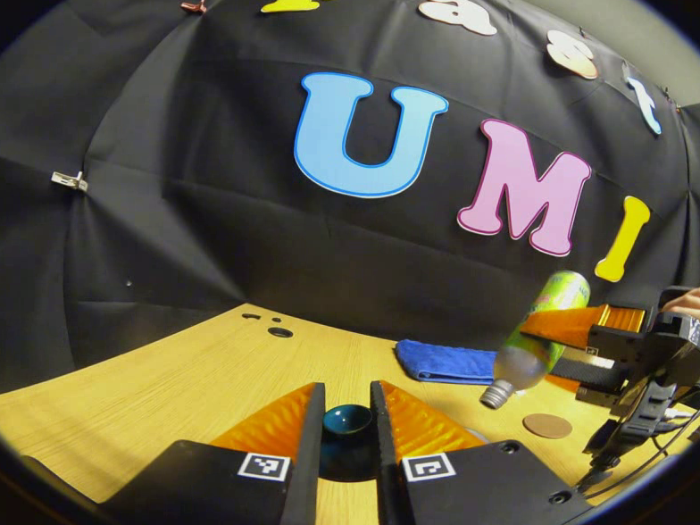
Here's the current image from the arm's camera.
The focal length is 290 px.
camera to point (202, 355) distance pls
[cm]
Estimated at 38.6 centimetres.
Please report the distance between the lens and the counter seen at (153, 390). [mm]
The camera is 242 millimetres from the counter seen at (153, 390).
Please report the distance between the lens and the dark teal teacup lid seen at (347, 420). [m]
0.116 metres, roughly.
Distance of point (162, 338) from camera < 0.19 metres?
no
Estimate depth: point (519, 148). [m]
Depth: 0.607 metres.
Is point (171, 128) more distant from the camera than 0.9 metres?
no
